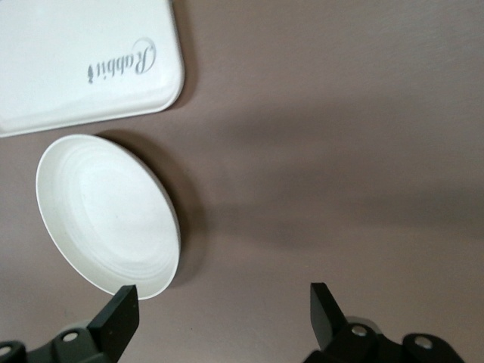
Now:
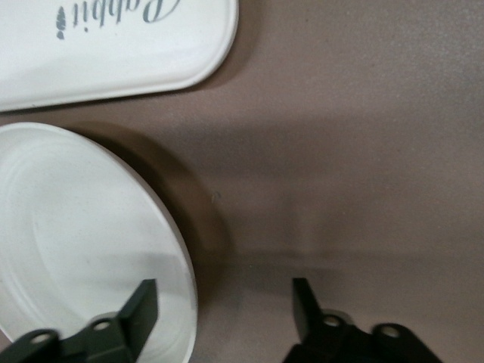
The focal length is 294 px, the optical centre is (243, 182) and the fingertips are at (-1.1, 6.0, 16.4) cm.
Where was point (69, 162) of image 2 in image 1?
[102, 156]
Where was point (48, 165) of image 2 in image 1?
[89, 159]
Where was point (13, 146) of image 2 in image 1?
[68, 148]
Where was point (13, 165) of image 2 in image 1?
[69, 160]
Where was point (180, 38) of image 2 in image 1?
[156, 82]
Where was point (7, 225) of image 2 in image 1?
[66, 197]
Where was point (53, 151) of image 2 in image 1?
[91, 150]
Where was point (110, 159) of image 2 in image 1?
[125, 153]
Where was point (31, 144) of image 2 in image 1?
[78, 146]
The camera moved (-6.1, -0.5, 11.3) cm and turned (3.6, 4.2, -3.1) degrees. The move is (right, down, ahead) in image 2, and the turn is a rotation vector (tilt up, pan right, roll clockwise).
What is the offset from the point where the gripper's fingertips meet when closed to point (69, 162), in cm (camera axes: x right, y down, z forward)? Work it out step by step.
In image 1: (102, 156)
Lens distortion: small
With the camera's turn undone = (102, 156) rotated by (-3.6, -4.2, 3.1) degrees = (76, 165)
Shift in x = 76 - 69 = 7 px, too small to triangulate
Depth ≈ 18.8 cm
Right of the camera ≈ -11.3 cm
Down from the camera ≈ -1.3 cm
From the fingertips = (right, down, depth) - fingertips = (-11.3, -1.3, 18.8) - (-1.1, 6.0, 16.4) = (-10.2, -7.3, 2.4) cm
If I closed now, would that point be between the fingertips? no
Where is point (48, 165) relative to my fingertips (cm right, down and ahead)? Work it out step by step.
In image 1: (89, 159)
Lens distortion: small
With the camera's turn undone = (89, 159) rotated by (-3.6, -4.2, 3.1) degrees = (62, 168)
Shift in x = 62 - 48 = 14 px
Pixels from centre = 62 - 243 = -181 px
Depth = (focal length · move right - pixels from centre · move ahead) / shift = (294 · (-6.1) - (-181) · 11.3) / 14 = (-1793.4 - (-2045.3)) / 14 = 251.9 / 14 = 18.0 cm
Right of the camera ≈ -12.1 cm
Down from the camera ≈ -1.1 cm
From the fingertips = (right, down, depth) - fingertips = (-12.1, -1.1, 18.0) - (-1.1, 6.0, 16.4) = (-11.0, -7.1, 1.6) cm
If I closed now, would that point be between the fingertips? no
